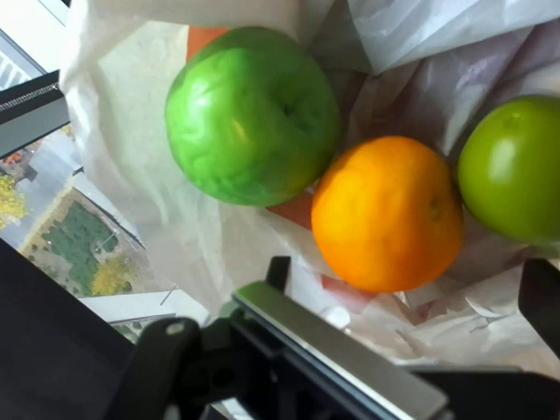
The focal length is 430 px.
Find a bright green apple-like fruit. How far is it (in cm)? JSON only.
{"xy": [252, 116], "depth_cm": 15.2}
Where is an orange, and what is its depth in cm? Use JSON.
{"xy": [387, 216], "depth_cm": 16.4}
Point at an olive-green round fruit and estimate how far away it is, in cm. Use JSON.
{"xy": [541, 168], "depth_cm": 15.5}
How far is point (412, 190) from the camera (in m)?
0.166
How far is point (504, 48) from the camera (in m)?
0.183
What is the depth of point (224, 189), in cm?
16.5
